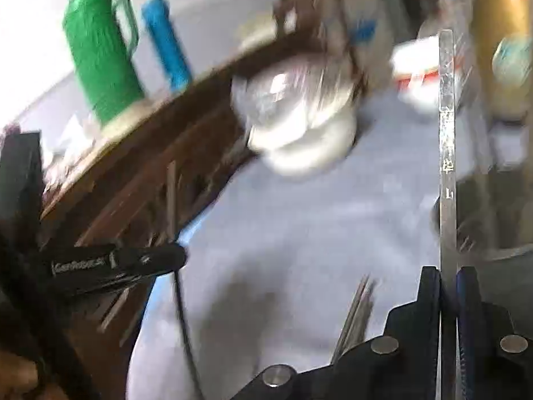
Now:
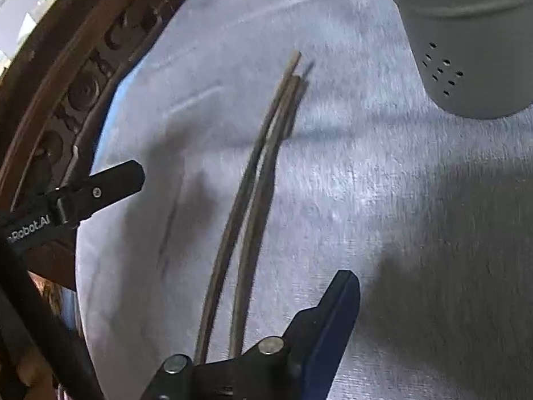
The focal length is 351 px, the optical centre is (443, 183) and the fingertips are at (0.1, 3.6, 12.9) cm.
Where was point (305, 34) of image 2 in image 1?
[362, 249]
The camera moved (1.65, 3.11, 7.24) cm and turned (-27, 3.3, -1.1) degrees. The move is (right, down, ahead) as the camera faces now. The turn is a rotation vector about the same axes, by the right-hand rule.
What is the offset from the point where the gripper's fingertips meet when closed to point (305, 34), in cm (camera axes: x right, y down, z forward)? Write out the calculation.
Match in image 1: (362, 249)
Lens distortion: too large to triangulate
Depth ≈ 26.0 cm
Right of the camera ≈ -11.7 cm
Down from the camera ≈ -12.6 cm
From the fingertips = (right, down, depth) - fingertips = (-11.7, -12.6, 26.0) - (0.1, 3.6, 12.9) = (-11.8, -16.2, 13.1) cm
Would the fingertips close on that exact spot? no
